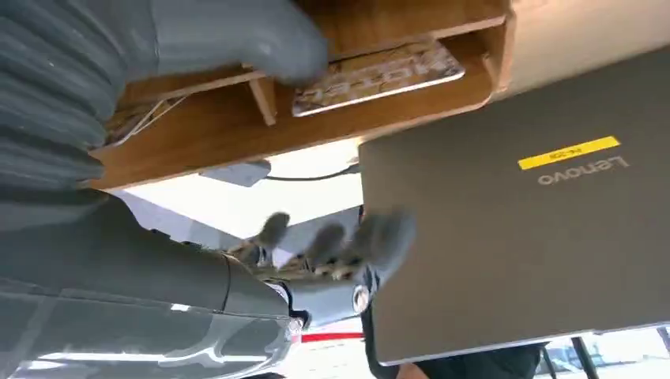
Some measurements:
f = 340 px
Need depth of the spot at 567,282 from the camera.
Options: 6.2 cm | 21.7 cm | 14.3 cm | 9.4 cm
21.7 cm

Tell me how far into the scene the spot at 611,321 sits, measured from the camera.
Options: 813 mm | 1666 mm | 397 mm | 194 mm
194 mm

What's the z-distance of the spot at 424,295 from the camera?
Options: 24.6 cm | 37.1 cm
24.6 cm

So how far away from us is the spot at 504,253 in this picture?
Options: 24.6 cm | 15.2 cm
24.6 cm

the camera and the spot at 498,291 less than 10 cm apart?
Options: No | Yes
No

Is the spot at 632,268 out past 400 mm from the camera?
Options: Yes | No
No

